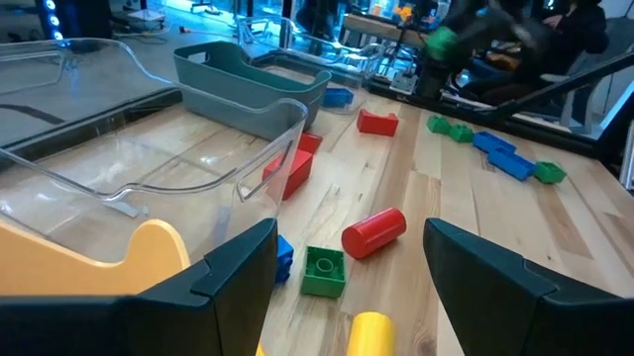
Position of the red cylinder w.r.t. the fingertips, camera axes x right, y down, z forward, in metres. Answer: (0.037, 0.024, 0.172)
